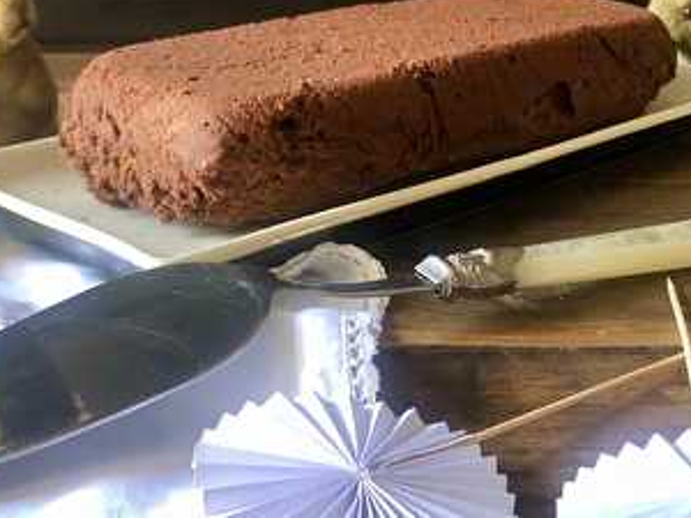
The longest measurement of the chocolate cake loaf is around 213 mm.
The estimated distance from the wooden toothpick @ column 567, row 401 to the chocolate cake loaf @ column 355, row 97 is 156 mm.
